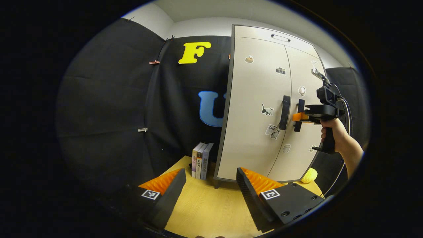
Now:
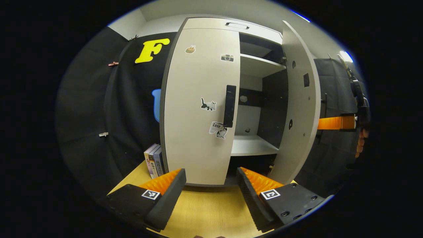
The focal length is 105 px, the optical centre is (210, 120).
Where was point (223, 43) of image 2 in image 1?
[275, 56]
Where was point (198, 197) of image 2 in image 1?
[236, 194]
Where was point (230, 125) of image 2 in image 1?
[284, 128]
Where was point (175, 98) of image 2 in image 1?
[239, 102]
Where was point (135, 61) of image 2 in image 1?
[179, 62]
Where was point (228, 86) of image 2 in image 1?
[284, 96]
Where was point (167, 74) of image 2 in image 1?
[231, 80]
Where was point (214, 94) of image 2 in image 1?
[271, 101]
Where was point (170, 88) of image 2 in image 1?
[234, 92]
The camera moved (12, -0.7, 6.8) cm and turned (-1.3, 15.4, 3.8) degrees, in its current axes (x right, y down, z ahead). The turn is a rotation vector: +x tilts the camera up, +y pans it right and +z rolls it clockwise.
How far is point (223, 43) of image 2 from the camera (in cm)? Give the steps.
Same point in image 1: (275, 56)
Lens distortion: too large to triangulate
Estimated depth ≈ 31.3 cm
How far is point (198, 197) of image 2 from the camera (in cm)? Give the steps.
Same point in image 1: (236, 194)
Lens distortion: too large to triangulate
Estimated depth ≈ 43.6 cm
